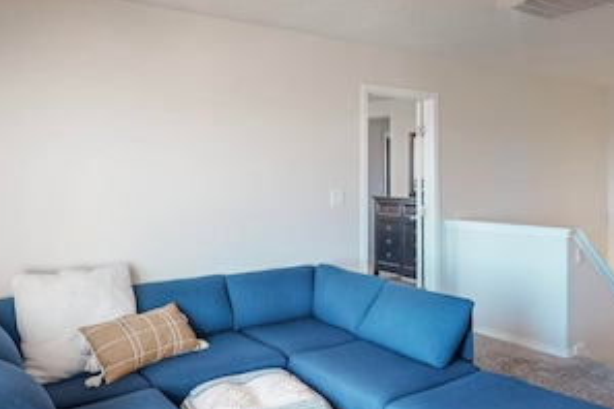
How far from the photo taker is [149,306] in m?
3.36

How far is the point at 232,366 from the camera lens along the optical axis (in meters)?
2.99

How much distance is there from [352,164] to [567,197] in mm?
2965

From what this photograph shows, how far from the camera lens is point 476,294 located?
185 inches

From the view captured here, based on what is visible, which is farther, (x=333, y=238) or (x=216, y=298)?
(x=333, y=238)

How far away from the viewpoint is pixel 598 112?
6.34 metres

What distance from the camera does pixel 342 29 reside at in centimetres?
406

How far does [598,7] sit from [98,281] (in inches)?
131

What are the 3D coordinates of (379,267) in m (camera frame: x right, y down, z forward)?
(1.03, 0.86, 7.77)

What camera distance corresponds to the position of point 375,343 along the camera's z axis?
10.6ft

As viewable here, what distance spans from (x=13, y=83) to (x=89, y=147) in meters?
0.50

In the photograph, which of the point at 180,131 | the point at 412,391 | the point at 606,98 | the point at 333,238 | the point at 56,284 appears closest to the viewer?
the point at 412,391

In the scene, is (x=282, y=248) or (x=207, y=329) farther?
(x=282, y=248)

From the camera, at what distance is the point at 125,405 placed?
246 centimetres

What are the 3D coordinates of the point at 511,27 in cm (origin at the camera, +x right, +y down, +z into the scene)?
(147, -127, 388)

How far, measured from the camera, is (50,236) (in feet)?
10.9

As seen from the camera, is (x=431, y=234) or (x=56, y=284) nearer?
(x=56, y=284)

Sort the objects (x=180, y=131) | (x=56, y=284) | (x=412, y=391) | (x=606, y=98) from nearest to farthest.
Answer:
(x=412, y=391) → (x=56, y=284) → (x=180, y=131) → (x=606, y=98)

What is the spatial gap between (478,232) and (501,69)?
1710mm

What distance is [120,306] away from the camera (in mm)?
3212

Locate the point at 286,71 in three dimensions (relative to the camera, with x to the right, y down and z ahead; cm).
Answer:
(-13, -98, 413)

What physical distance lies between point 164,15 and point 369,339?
236 centimetres

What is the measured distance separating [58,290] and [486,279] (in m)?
3.17
